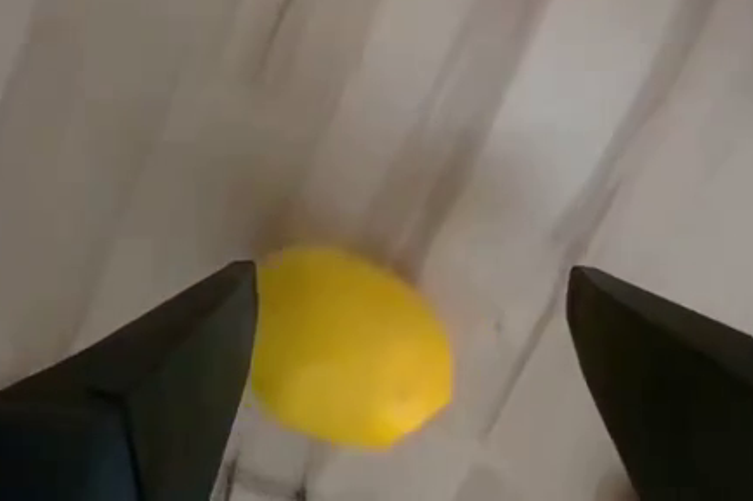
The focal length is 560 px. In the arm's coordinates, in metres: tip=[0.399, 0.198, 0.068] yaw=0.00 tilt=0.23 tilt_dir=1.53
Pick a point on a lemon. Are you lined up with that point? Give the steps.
Lemon: pixel (349, 345)
Spot straight below the gripper: (399, 222)
Offset right in the picture ~ -0.015 m
Offset up in the picture ~ -0.024 m
Picture right, in the arm's axes = (cos(yaw), sin(yaw)) = (cos(0.00), sin(0.00)) = (1.000, 0.000)
Picture up, in the arm's axes = (-sin(yaw), cos(yaw)) = (0.000, 1.000)
Move = offset right * picture right + offset up * picture up = -0.015 * (1.000, 0.000) + (-0.024) * (0.000, 1.000) = (-0.015, -0.024) m
Goal = tip + move = (0.399, 0.198) + (-0.015, -0.024) = (0.384, 0.174) m
Distance to move = sqrt((-0.015)**2 + (-0.024)**2) = 0.028 m
Lined up (within 0.02 m)? 0.028 >= 0.02, so no
